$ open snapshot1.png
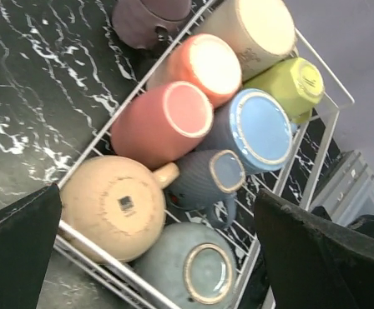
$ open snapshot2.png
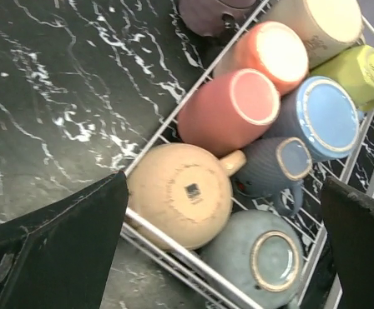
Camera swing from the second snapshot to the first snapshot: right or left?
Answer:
right
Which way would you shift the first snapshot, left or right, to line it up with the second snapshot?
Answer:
right
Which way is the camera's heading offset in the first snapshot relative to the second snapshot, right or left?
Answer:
right
